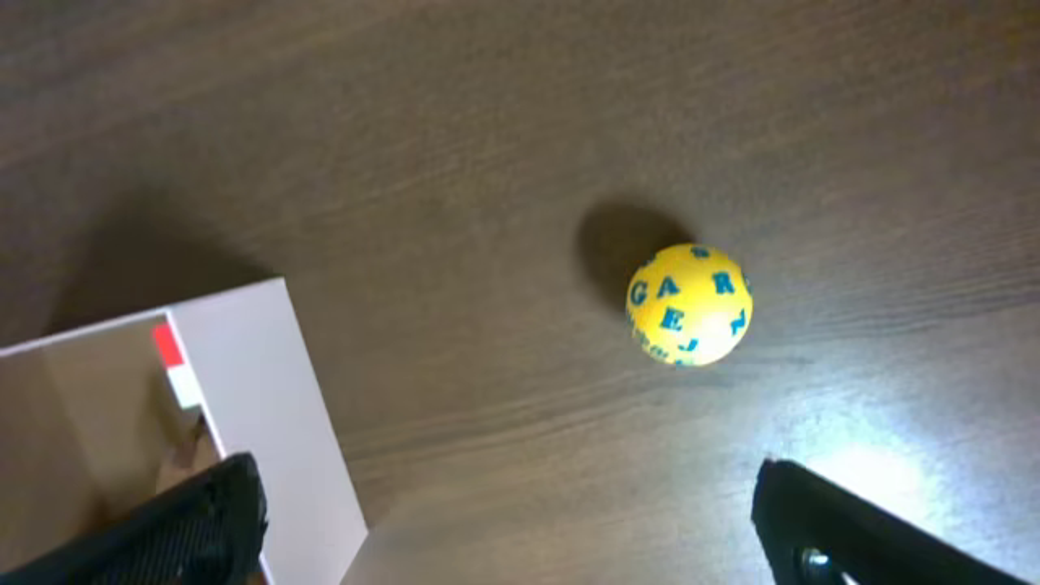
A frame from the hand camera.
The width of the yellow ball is 6.1 cm.
